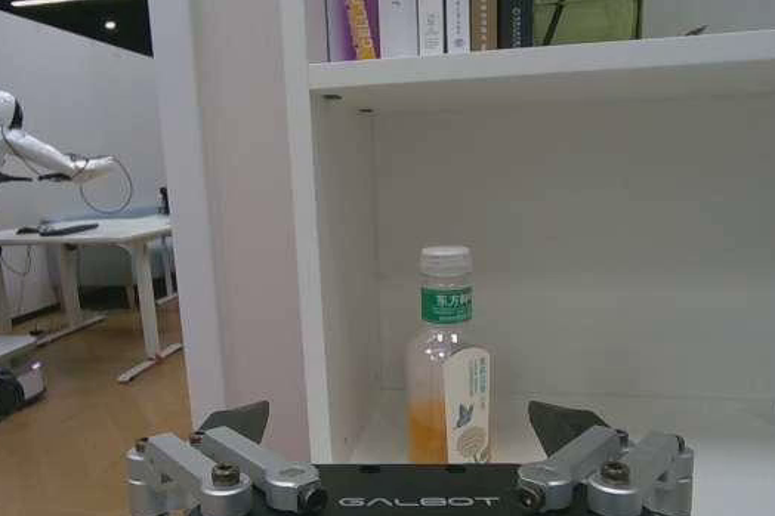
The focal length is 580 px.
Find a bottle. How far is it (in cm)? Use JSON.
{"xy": [445, 367], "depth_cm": 44.8}
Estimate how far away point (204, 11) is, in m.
0.675
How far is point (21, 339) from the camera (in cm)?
262.9
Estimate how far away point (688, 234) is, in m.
0.613
